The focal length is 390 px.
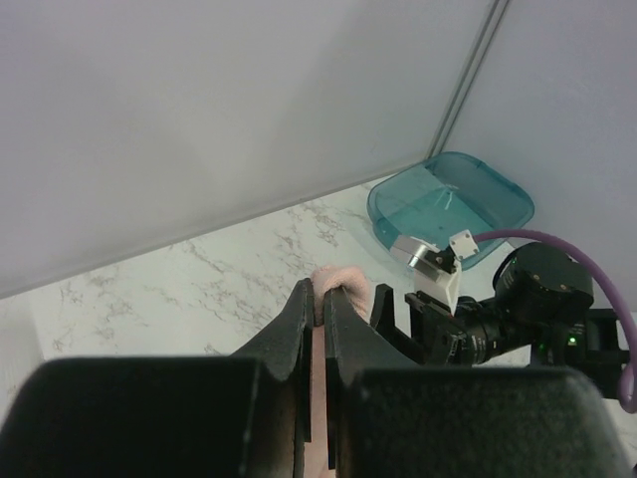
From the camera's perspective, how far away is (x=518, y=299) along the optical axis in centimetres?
34.2

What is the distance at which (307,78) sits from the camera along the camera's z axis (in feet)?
2.153

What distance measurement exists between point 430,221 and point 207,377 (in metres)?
0.886

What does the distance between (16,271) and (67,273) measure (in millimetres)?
68

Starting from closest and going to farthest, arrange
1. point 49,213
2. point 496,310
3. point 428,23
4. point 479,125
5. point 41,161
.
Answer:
point 496,310 → point 41,161 → point 49,213 → point 428,23 → point 479,125

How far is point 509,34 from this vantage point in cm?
78.7

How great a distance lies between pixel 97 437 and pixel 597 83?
88.2 centimetres

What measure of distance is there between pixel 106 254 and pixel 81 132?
239mm

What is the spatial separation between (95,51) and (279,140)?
323mm

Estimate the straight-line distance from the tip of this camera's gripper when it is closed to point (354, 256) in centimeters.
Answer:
63.1

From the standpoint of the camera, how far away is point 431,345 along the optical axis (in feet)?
1.143

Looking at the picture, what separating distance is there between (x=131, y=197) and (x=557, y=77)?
0.804 m

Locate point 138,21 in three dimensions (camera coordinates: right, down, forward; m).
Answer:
(-0.224, -0.264, 0.465)

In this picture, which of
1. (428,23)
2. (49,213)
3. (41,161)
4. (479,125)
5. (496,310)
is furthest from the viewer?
(479,125)

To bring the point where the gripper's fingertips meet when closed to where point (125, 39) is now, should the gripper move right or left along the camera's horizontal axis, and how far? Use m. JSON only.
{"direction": "left", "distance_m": 0.241}

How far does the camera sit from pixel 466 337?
0.316 meters

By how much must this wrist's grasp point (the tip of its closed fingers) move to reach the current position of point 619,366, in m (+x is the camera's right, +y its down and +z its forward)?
(0.260, 0.092, 0.188)

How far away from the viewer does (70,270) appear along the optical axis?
65.5 centimetres

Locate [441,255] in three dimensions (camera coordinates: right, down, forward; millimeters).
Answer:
(101, 13, 336)

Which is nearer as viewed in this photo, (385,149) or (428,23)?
(428,23)

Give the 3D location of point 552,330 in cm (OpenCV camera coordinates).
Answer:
(20.6, 8.1, 34.8)

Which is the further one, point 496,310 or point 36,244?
point 36,244

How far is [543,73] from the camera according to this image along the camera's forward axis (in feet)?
2.486

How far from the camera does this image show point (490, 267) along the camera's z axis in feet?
2.672

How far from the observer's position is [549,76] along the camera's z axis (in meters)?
0.749

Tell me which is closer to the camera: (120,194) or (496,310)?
(496,310)

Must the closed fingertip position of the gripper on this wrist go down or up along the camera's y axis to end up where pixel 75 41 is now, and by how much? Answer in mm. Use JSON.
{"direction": "up", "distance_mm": 248}
